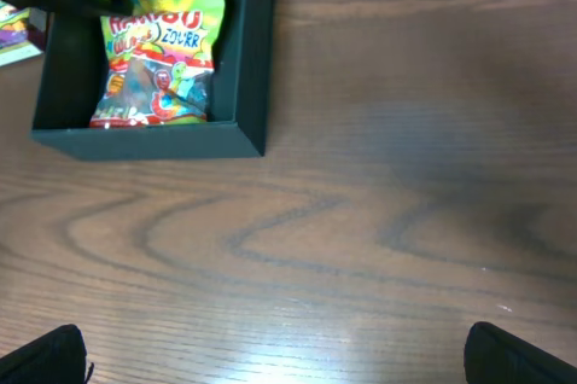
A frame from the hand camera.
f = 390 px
<question>would 5 inches of forward travel leave the gripper short of the box near (x=228, y=137)
(a) No
(b) Yes</question>
<answer>(b)</answer>
<question>Should the TCP slide left or right to align with the packet near (x=158, y=42)?
(a) left
(b) right</question>
<answer>(a)</answer>
<question>In the camera on the hand, the packet near (x=158, y=42) is how much up or down from the gripper center line?
(a) down 2.5 inches
(b) up 2.5 inches</question>
<answer>(b)</answer>
<question>How far left or right should I steer the arm to line up with the box near (x=228, y=137)?
(a) right 1.4 inches
(b) left 1.4 inches</question>
<answer>(b)</answer>
<question>how far is the packet near (x=158, y=42) in front of gripper along the direction its pointing
(a) 14.1 inches
(b) 9.3 inches</question>
<answer>(a)</answer>
